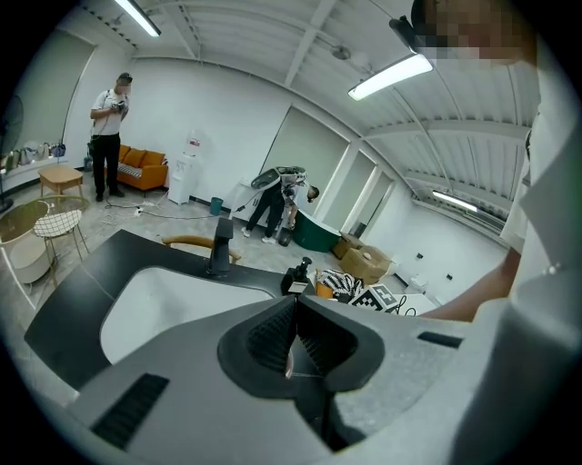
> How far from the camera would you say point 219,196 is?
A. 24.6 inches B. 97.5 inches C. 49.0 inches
B
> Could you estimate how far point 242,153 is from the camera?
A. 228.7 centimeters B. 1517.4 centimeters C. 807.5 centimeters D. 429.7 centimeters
A
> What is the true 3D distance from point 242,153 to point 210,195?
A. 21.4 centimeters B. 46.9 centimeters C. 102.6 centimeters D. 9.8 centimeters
C
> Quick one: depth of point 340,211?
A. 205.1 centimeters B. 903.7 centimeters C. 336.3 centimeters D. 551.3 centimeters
C
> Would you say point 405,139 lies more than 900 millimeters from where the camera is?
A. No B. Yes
B
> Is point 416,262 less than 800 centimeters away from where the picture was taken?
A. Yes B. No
A
